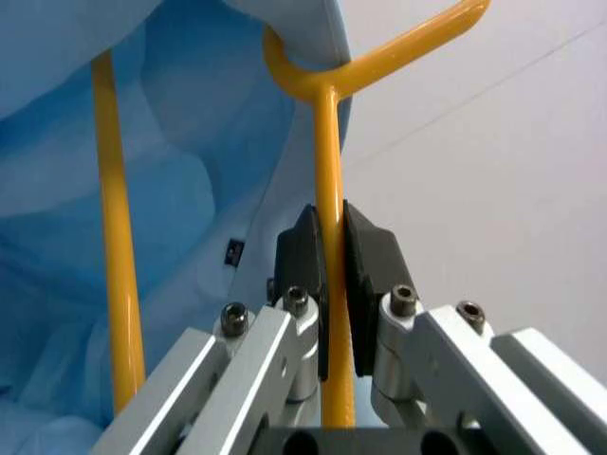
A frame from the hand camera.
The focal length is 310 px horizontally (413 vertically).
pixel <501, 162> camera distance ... 56.4cm
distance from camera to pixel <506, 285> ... 52.7cm
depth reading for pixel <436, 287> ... 55.1cm
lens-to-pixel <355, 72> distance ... 13.9cm
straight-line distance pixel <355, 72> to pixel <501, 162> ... 55.0cm
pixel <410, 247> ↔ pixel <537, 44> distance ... 38.8cm
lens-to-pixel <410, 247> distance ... 57.2cm
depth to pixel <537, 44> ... 58.7cm
